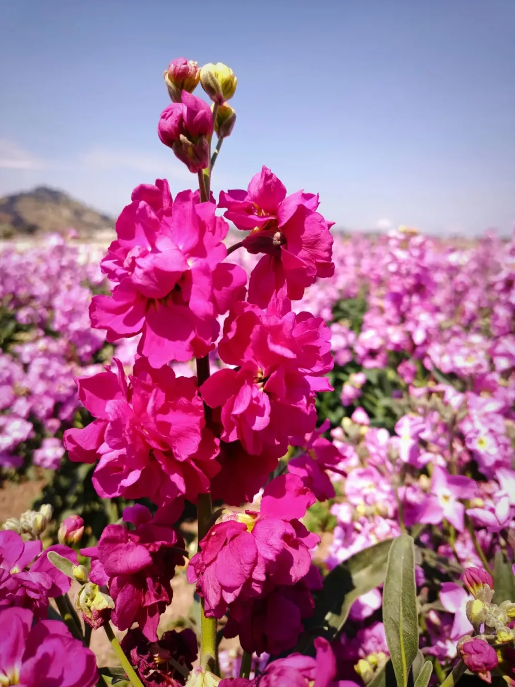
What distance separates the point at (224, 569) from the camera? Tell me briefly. Roughly 4.7 inches.
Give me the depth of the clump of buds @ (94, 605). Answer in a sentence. Its depth is about 5.2 inches.
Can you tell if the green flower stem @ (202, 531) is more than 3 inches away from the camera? Yes.
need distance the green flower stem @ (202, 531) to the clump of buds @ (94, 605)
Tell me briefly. About 1.3 inches apart.
